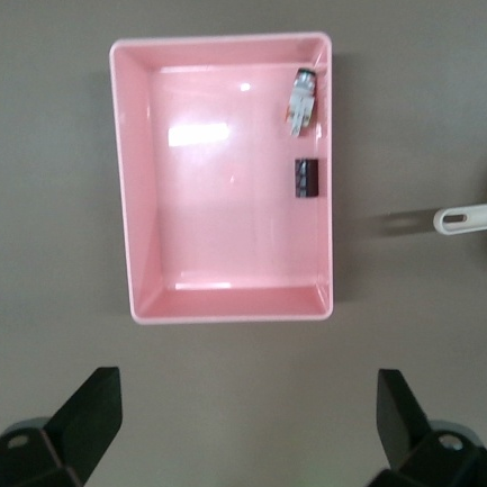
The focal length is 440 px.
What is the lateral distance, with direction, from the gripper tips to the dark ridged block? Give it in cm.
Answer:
4.8 to the right
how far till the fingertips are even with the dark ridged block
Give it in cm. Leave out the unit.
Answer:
41.1
